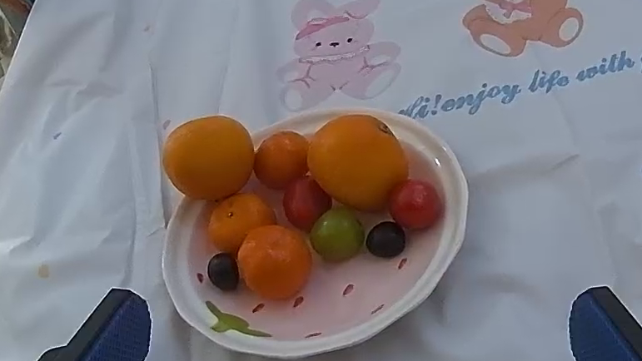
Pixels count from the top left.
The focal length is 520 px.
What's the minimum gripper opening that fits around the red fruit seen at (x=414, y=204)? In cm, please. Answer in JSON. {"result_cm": 3.0}
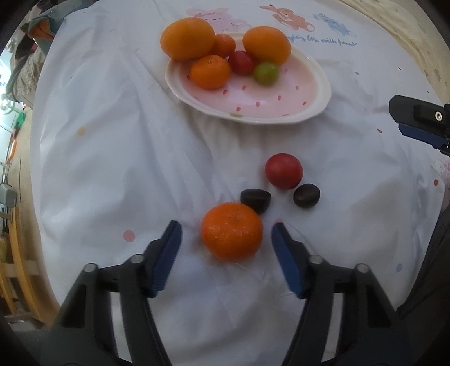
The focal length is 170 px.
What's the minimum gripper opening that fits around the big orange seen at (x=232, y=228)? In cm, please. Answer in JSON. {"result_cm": 4.1}
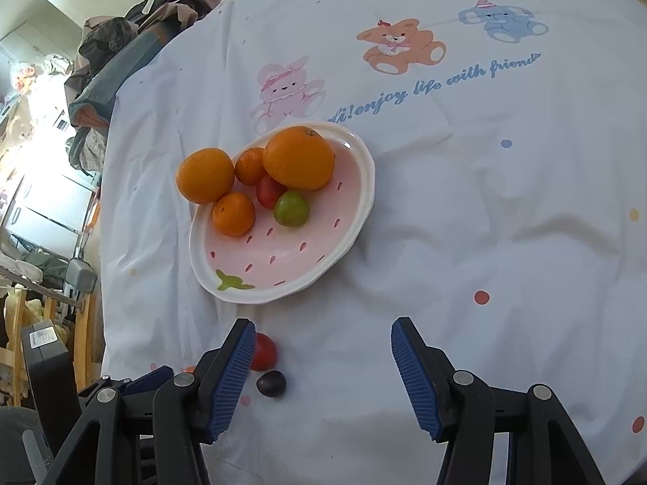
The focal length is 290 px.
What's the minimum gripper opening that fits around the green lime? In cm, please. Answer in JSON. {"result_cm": 3.1}
